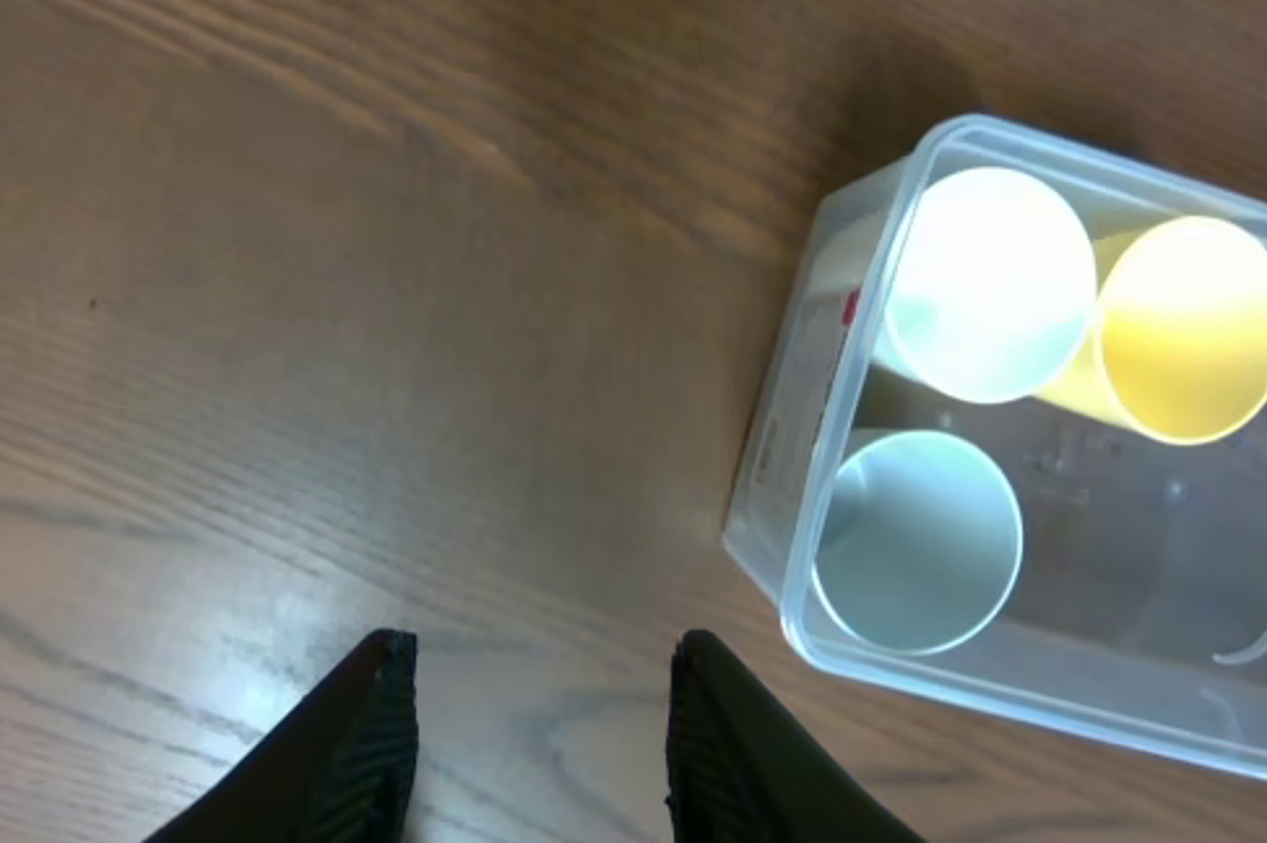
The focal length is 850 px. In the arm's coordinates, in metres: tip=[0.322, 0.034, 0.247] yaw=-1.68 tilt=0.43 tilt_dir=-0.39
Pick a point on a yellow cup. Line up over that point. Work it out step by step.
Yellow cup: pixel (1174, 373)
Going straight down, the gripper lands at: (445, 430)
Error right in the image: about 0.250 m
Error up in the image: about 0.029 m
Image right, in the arm's axes = (cos(yaw), sin(yaw)) = (cos(-1.68), sin(-1.68)) = (-0.109, -0.994)
Image up, in the arm's axes = (-sin(yaw), cos(yaw)) = (0.994, -0.109)
Move = error right * image right + error up * image up = 0.250 * (-0.109, -0.994) + 0.029 * (0.994, -0.109) = (0.002, -0.252) m
New position = tip + move = (0.322, 0.034) + (0.002, -0.252) = (0.324, -0.218) m
Distance to move = sqrt(0.002^2 + (-0.252)^2) = 0.252 m
Lined up to begin with (within 0.02 m)? 0.252 >= 0.02, so no
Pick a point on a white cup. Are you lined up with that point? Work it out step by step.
White cup: pixel (919, 547)
Going straight down, the gripper lands at: (445, 430)
Error right in the image: about 0.181 m
Error up in the image: about -0.040 m
Image right, in the arm's axes = (cos(yaw), sin(yaw)) = (cos(-1.68), sin(-1.68)) = (-0.109, -0.994)
Image up, in the arm's axes = (-sin(yaw), cos(yaw)) = (0.994, -0.109)
Move = error right * image right + error up * image up = 0.181 * (-0.109, -0.994) + (-0.040) * (0.994, -0.109) = (-0.059, -0.176) m
New position = tip + move = (0.322, 0.034) + (-0.059, -0.176) = (0.263, -0.142) m
Distance to move = sqrt((-0.059)^2 + (-0.176)^2) = 0.186 m
Lined up (within 0.02 m)? 0.186 >= 0.02, so no
